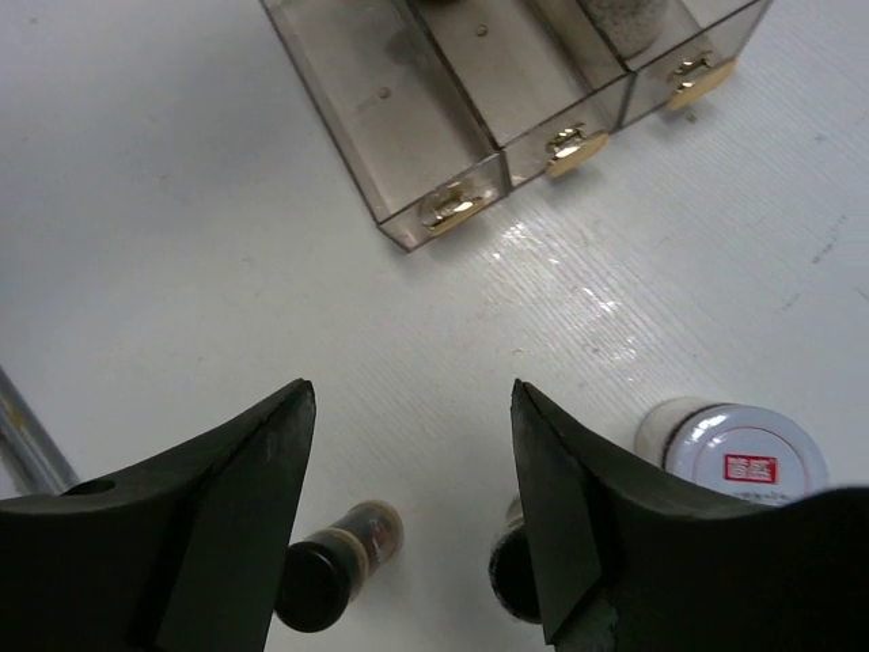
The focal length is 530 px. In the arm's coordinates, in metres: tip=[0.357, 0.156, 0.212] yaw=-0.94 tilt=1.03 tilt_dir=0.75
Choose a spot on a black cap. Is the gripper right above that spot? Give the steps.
Black cap: pixel (315, 594)
Spot straight below the gripper: (484, 401)
Error right in the picture: about -0.067 m
Error up in the picture: about -0.091 m
Picture right, in the arm's axes = (cos(yaw), sin(yaw)) = (cos(-0.94), sin(-0.94)) = (0.590, -0.808)
Picture up, in the arm's axes = (-sin(yaw), cos(yaw)) = (0.808, 0.590)
Move = error right * picture right + error up * picture up = -0.067 * (0.590, -0.808) + (-0.091) * (0.808, 0.590) = (-0.113, 0.000) m
Target = tip + move = (0.357, 0.156) + (-0.113, 0.000) = (0.244, 0.156) m
Distance to move = sqrt((-0.113)^2 + 0.000^2) = 0.113 m
Lined up (within 0.02 m)? 0.113 >= 0.02, so no
